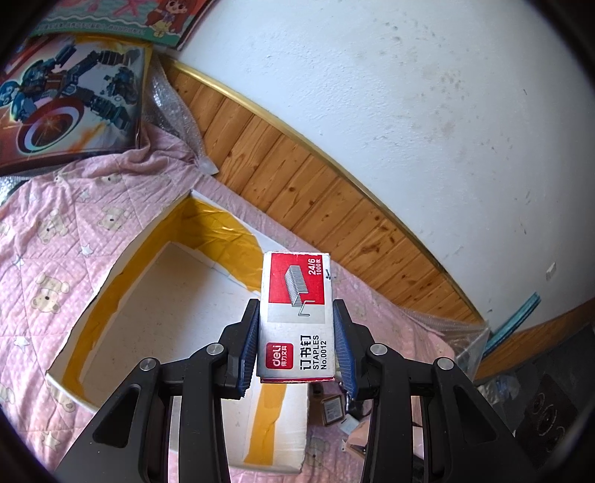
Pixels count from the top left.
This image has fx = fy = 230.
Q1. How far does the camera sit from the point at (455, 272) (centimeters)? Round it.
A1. 70 centimeters.

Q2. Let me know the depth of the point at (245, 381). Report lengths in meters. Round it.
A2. 0.07 meters.

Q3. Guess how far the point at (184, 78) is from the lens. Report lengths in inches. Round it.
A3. 18 inches.

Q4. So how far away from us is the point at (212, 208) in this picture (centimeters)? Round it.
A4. 32 centimeters.

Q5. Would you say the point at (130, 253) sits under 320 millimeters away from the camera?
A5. Yes.

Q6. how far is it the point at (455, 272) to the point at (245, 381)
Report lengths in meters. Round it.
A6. 0.88 meters.

